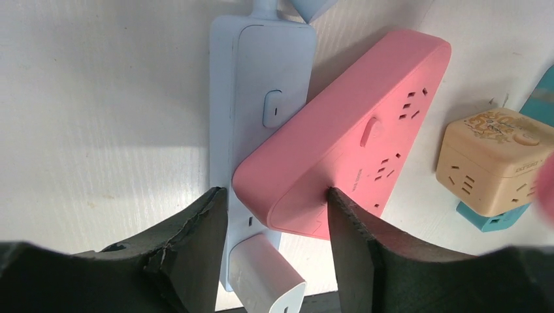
Hey, which is nearer the camera, the white charger or the pale blue strip at 261,85?
pale blue strip
Determine the length of the pink power strip at 346,150. Measure in mm. Number only.
119
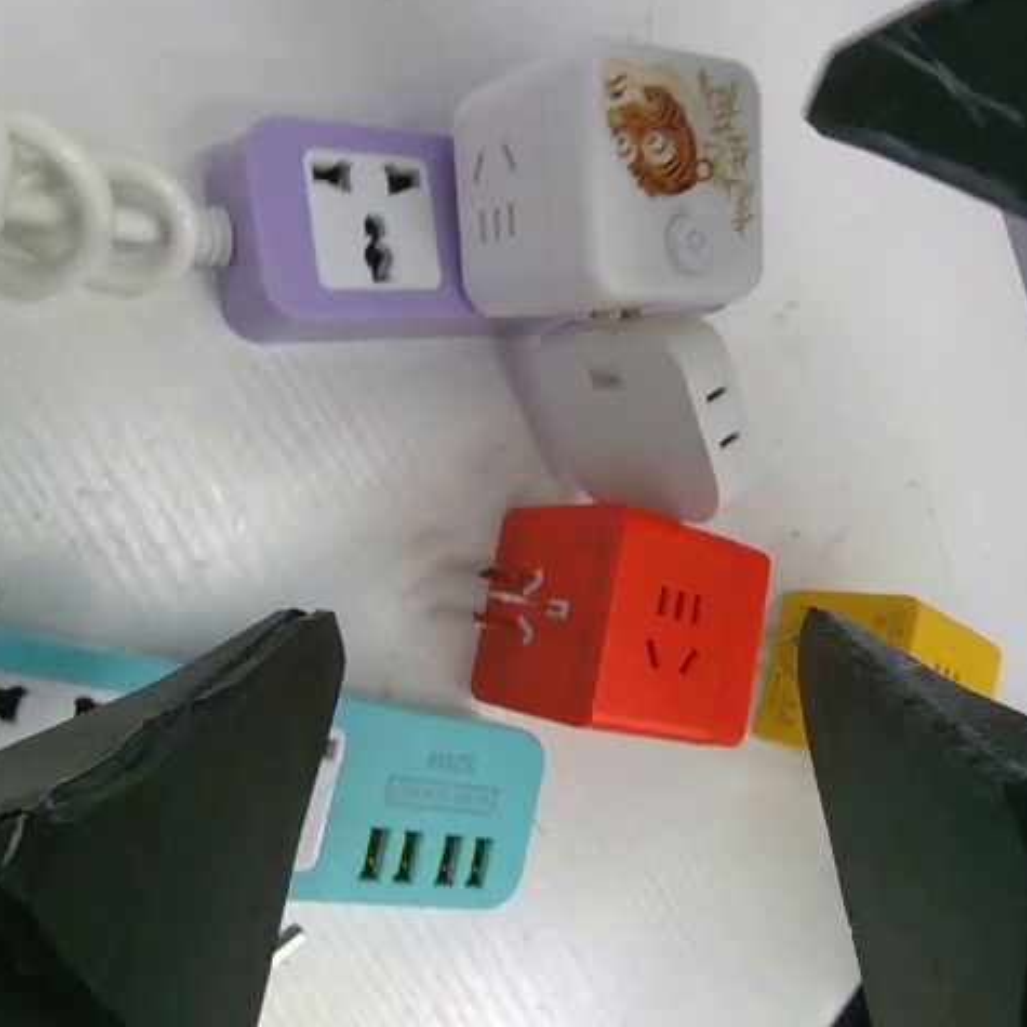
Hey, which is nearer the camera, the plug or the red cube?
plug
